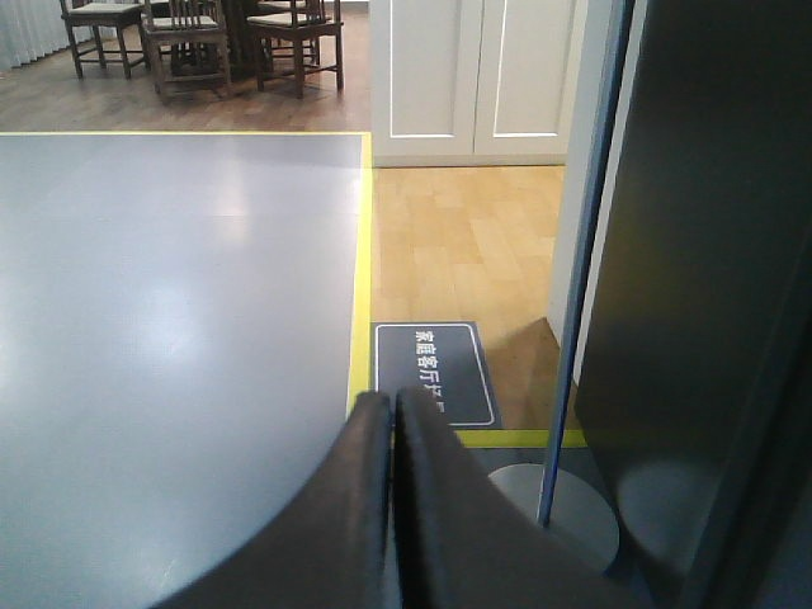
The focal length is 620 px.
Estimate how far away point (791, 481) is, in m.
0.306
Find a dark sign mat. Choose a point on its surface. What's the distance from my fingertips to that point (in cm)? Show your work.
Where the fingertips would meet: pixel (393, 433), depth ~ 12.0 cm
Dark sign mat: pixel (432, 369), depth ~ 158.8 cm
Ahead = object depth - fingertip depth = 158.8 - 12.0 = 146.8 cm
Right of the fingertips ~ 10.0 cm
Down from the fingertips ~ 20.5 cm
Straight-line distance = sqrt(ahead**2 + right**2 + down**2) = sqrt(146.8**2 + 10.0**2 + 20.5**2) = 148.6 cm
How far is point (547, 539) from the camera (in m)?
0.069
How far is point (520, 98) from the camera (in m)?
2.813
